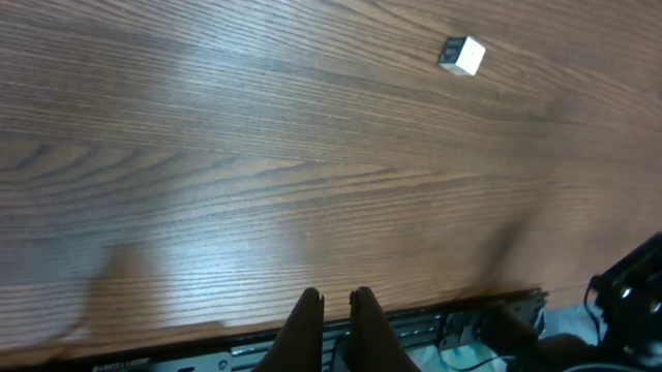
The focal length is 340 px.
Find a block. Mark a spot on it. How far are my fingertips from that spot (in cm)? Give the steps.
Where the fingertips would meet: pixel (328, 305), depth ≈ 9.5 cm
Block: pixel (462, 55), depth ≈ 34.6 cm
Ahead = object depth - fingertip depth = 34.6 - 9.5 = 25.1 cm
Right of the fingertips ≈ 13.6 cm
Down from the fingertips ≈ -17.0 cm
Total distance = √(ahead² + right² + down²) = √(25.1² + 13.6² + (-17.0)²) = 33.2 cm
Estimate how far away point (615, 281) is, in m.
0.306
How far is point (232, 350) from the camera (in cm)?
36.2
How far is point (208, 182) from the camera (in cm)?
31.2
